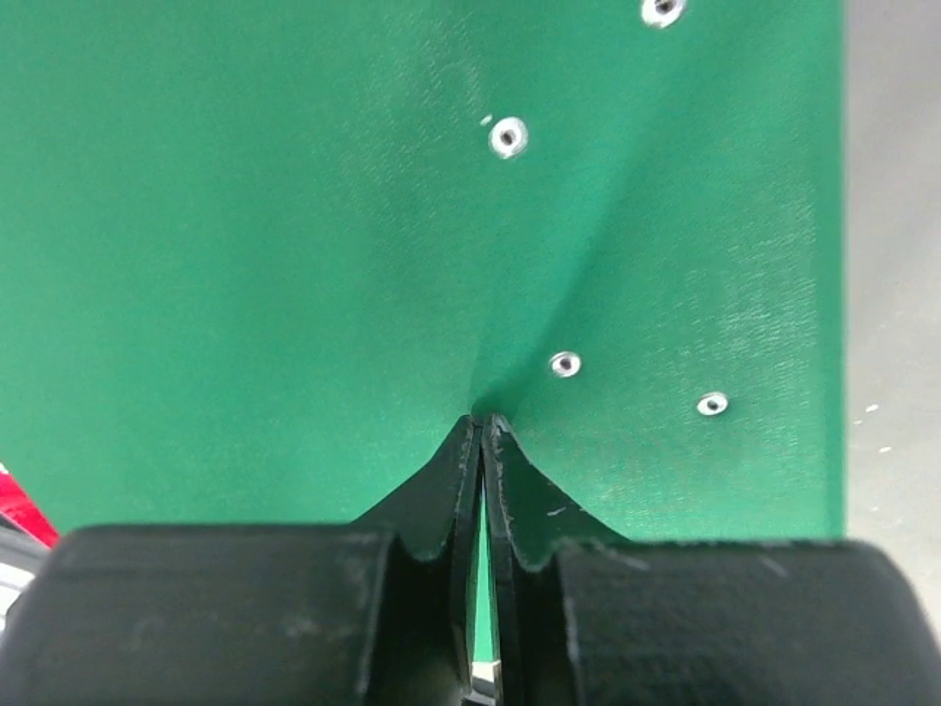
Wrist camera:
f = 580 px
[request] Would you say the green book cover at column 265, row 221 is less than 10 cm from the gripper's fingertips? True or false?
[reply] True.
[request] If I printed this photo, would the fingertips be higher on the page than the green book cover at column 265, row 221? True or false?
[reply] False.
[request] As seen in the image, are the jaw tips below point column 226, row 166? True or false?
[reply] True.
